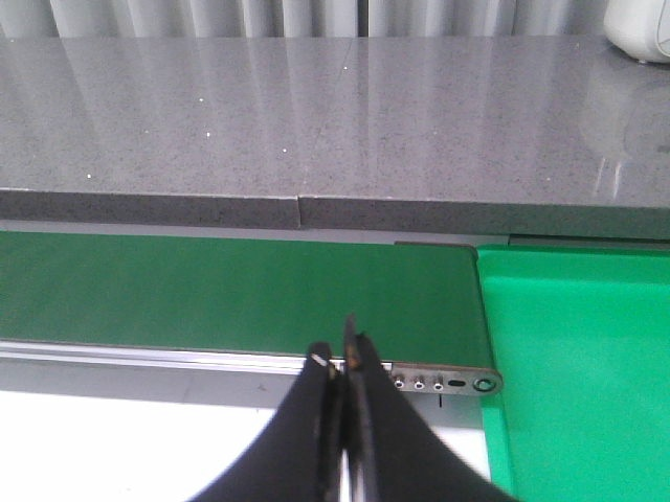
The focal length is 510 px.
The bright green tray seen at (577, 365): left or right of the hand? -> right
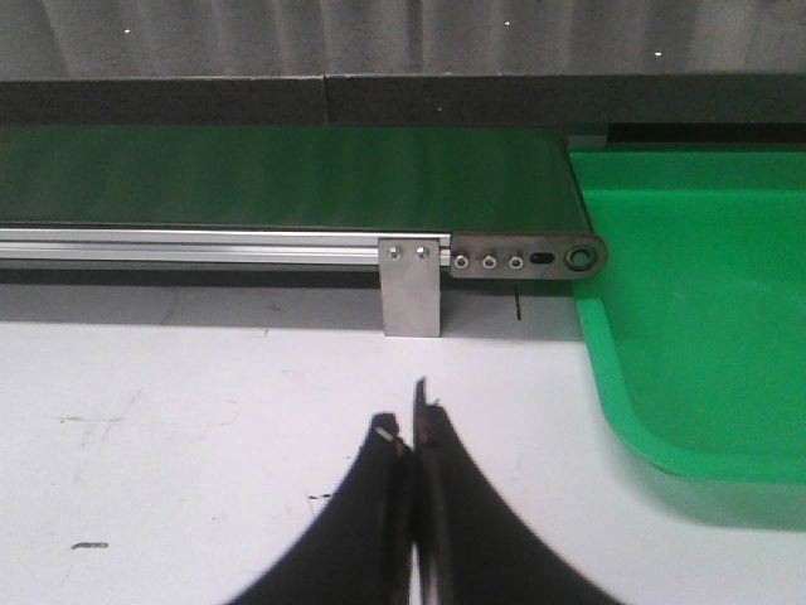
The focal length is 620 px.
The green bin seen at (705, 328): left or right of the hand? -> right
